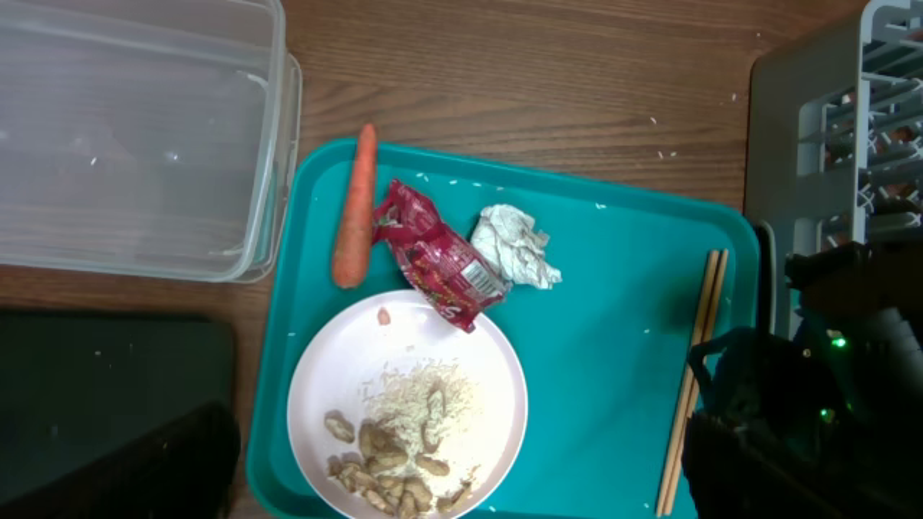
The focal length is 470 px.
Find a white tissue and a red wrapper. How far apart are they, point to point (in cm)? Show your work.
White tissue: at (508, 244), depth ≈ 36.4 cm
Red wrapper: at (447, 271), depth ≈ 37.2 cm
Offset in the image plane ≈ 5.2 cm
Depth offset = 37.2 - 36.4 = 0.8 cm
Distance = √(offset in the image plane² + depth offset²) = √(5.2² + 0.8²) = 5.3 cm
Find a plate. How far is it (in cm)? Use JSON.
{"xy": [361, 348], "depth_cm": 37.5}
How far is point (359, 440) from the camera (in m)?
0.37
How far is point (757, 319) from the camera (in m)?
0.41
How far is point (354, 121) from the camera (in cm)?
39.1
